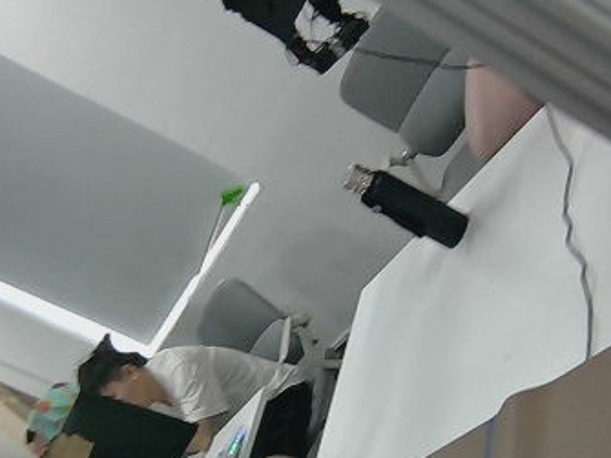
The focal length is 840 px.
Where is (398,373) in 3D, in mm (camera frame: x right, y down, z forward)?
(163, 253, 1461)

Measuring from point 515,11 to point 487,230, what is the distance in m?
0.946

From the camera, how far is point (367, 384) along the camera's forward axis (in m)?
1.586

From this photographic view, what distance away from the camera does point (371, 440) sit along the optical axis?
56.16 inches

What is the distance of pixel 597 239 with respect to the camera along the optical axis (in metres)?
1.049

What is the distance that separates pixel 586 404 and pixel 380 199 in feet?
2.625

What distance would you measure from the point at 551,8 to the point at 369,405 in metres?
1.139

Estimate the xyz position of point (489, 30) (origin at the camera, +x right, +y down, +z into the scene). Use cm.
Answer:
(10.4, -11.1, 48.3)

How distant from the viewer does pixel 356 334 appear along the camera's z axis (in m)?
1.803

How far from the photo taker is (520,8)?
47.3 centimetres

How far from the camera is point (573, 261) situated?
107.6cm

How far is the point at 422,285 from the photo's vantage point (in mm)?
1558

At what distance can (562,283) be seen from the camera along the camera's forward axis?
107.5cm

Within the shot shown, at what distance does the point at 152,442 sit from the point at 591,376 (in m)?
1.707

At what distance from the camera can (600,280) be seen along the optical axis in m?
0.995

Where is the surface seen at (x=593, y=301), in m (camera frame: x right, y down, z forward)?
(0.342, 0.086, 0.987)
